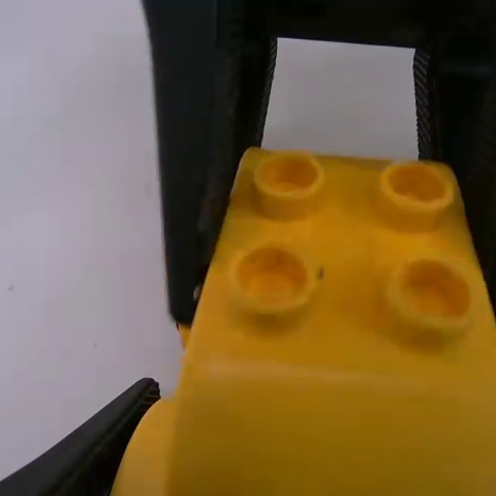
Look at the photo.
Which direction along each gripper axis, and how far, to get the fingertips on the yellow block located at x=343, y=372 (mm)? Count right and up and forward as positive.
(5, 44, -39)
